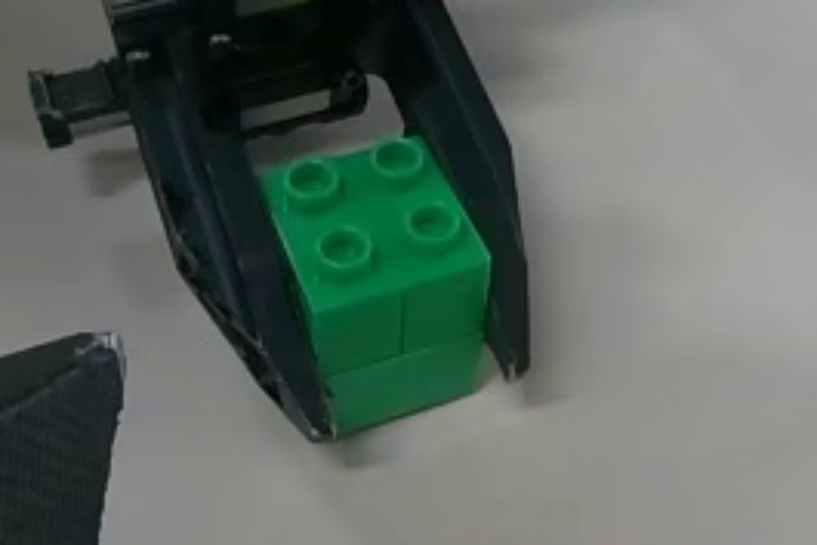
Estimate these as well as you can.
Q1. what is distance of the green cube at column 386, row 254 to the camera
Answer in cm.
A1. 19.4cm

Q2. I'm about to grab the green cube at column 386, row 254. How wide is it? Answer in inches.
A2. 1.2in

